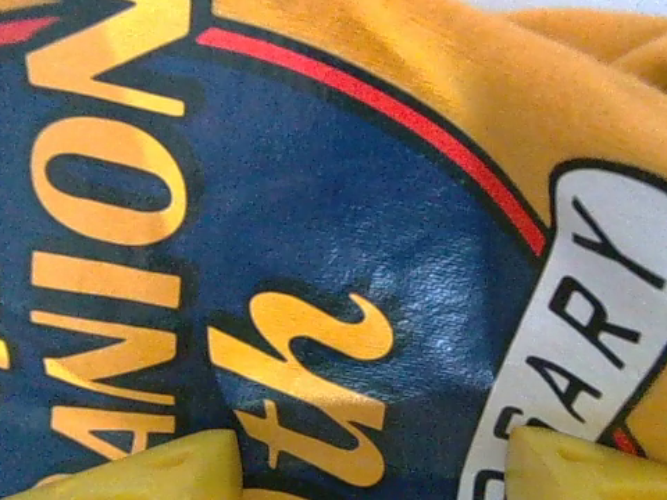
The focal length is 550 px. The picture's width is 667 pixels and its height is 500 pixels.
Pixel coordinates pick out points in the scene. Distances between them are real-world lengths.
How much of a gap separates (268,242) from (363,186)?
0.018 meters

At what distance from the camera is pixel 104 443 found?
0.325ft

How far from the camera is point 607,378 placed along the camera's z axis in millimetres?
77

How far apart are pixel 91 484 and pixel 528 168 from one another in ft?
0.245

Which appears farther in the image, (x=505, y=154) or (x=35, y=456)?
(x=35, y=456)

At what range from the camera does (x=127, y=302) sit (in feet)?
0.306

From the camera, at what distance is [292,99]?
0.279 ft

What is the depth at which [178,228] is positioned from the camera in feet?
0.297

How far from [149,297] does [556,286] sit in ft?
0.213

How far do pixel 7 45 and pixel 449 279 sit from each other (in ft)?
0.262

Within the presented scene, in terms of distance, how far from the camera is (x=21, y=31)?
0.090 meters

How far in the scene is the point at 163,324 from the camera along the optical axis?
93 millimetres

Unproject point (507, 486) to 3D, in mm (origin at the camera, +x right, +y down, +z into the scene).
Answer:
(29, 40, 89)

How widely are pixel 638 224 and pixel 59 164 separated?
88 mm

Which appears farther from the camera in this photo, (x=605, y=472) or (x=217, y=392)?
(x=217, y=392)

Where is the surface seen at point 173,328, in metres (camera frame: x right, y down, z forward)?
(-0.027, 0.013, 0.093)

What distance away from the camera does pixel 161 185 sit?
90mm

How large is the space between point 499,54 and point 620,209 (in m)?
0.027

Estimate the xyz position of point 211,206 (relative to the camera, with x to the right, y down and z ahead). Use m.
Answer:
(-0.019, -0.007, 0.089)

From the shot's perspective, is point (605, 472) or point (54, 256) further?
point (54, 256)

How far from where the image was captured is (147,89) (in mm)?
88
